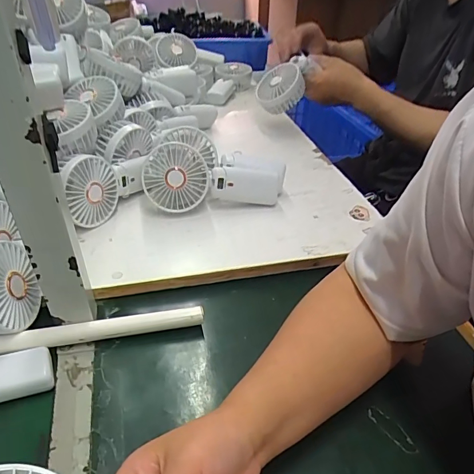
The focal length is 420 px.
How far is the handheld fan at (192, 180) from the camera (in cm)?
56.8
